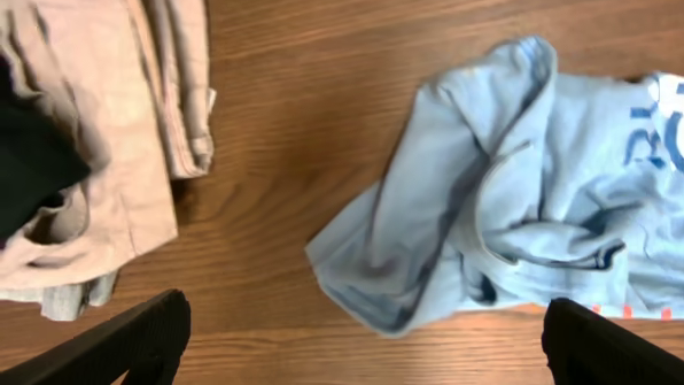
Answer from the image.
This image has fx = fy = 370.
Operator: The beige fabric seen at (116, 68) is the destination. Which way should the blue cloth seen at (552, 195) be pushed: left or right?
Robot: left
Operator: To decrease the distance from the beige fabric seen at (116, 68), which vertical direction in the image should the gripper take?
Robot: up
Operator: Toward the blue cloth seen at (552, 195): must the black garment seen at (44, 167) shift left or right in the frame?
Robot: right
